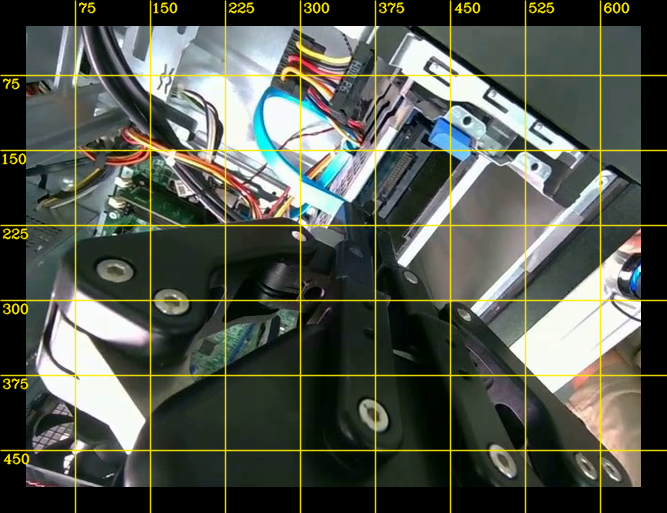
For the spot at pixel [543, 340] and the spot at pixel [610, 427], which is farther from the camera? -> The spot at pixel [610, 427]
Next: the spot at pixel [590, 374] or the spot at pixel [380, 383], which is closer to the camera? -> The spot at pixel [380, 383]
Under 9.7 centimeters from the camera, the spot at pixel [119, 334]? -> Yes
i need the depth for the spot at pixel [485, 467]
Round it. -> 6 centimeters
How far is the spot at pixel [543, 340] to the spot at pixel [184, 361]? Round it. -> 43 centimeters
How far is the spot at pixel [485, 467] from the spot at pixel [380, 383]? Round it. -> 2 centimeters
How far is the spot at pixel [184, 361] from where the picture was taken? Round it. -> 7 centimeters
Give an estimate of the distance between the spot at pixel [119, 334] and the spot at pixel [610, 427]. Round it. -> 62 centimeters
